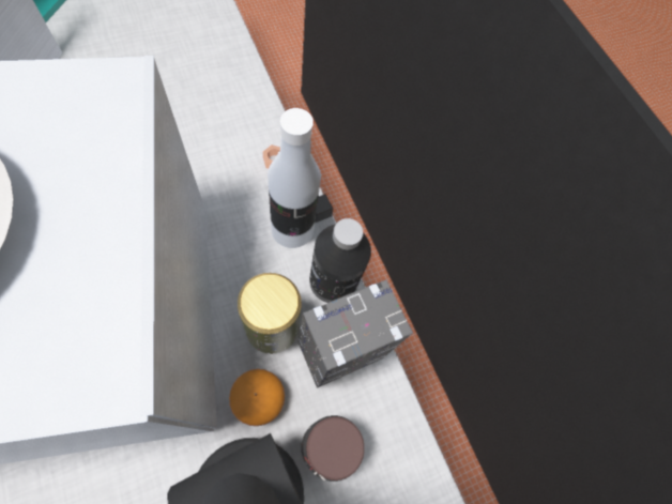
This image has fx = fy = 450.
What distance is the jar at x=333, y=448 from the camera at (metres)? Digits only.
0.440

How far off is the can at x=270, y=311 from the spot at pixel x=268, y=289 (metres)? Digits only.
0.024

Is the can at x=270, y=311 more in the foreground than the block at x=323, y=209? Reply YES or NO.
YES

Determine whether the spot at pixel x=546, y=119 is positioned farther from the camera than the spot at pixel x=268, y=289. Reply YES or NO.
YES

